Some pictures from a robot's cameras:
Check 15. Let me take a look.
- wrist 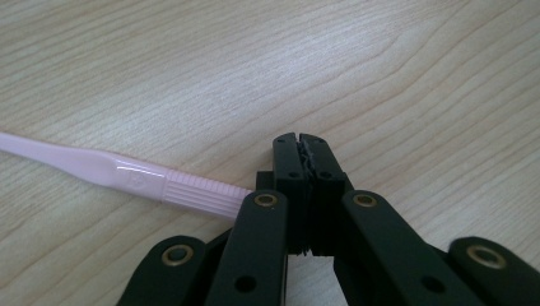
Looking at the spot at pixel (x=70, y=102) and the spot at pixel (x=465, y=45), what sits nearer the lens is the spot at pixel (x=70, y=102).
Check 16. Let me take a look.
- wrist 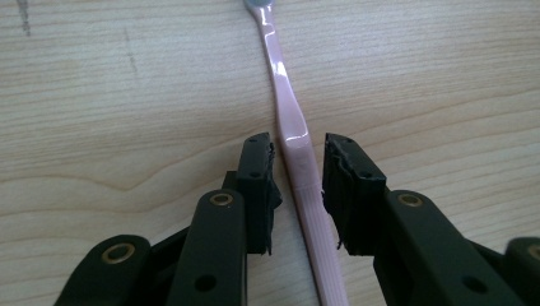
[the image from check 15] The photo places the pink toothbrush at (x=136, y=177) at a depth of 10 cm.
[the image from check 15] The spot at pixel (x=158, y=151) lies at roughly 10 cm from the camera.
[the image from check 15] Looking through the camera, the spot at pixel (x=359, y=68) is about 11 cm away.
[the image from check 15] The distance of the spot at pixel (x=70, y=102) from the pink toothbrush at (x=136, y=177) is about 4 cm.
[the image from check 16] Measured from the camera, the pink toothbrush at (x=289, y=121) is 12 cm away.
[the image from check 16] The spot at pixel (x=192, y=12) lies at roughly 11 cm from the camera.
